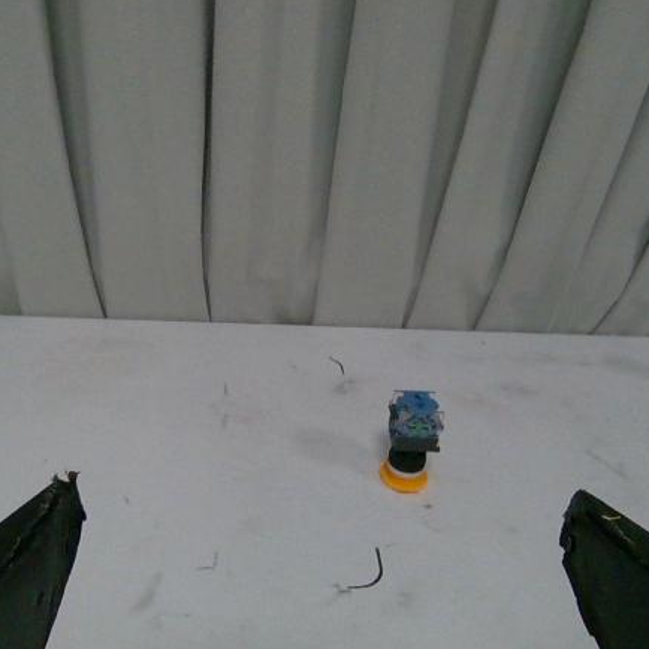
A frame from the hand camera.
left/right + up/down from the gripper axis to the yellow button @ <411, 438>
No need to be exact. 4 inches right and 8 inches down
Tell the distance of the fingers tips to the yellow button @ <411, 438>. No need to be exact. 14 inches
